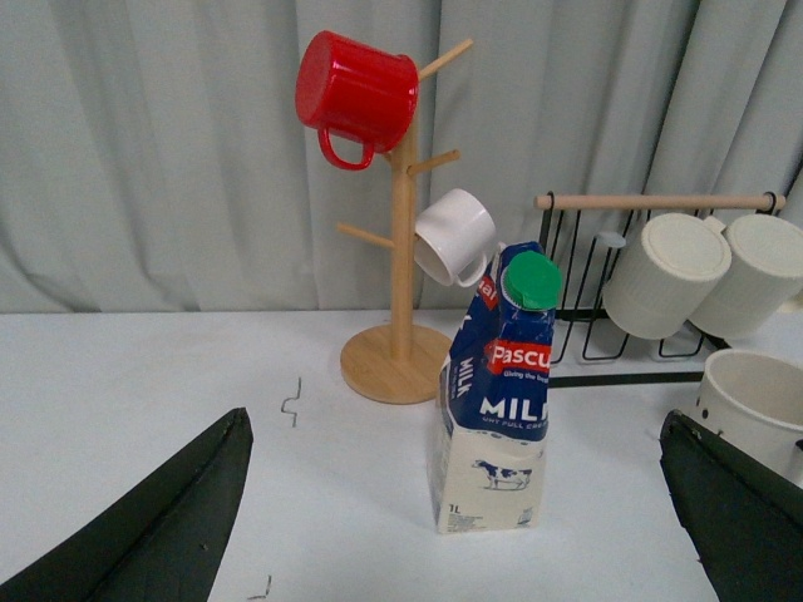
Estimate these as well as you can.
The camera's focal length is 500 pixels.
For the TCP to aim directly at the cup at <355, 88>, the required in-plane correction is 3.9 cm to the left and 2.9 cm up.
Moving straight along its axis, the tool tip reaches the level of the cup at <355, 88> after 29.1 cm.
